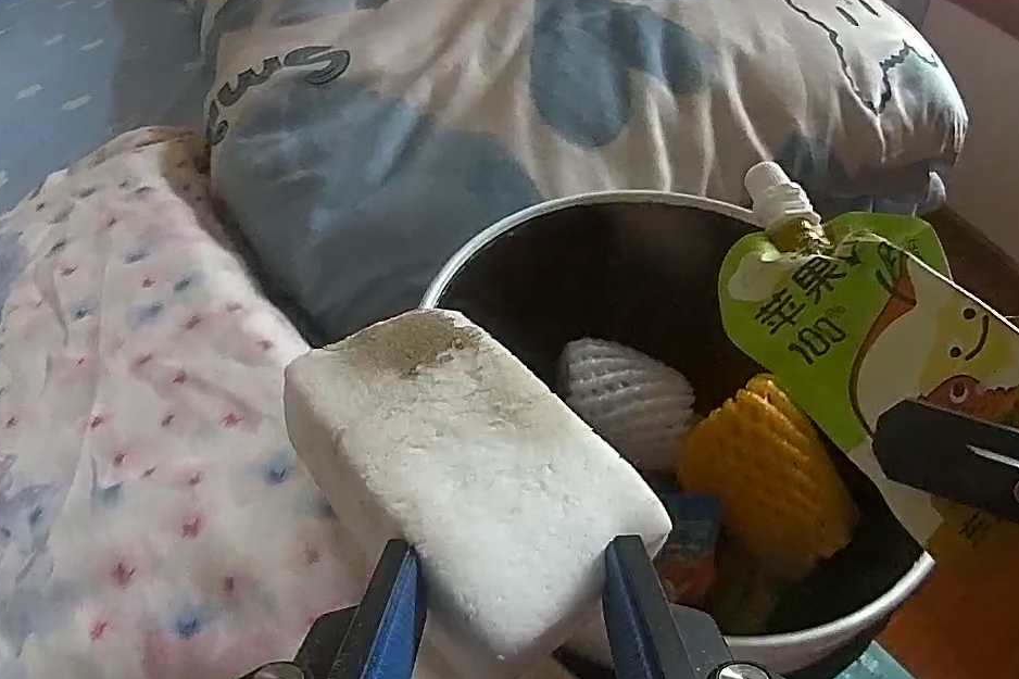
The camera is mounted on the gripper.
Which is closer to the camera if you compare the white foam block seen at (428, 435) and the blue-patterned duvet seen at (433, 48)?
white foam block
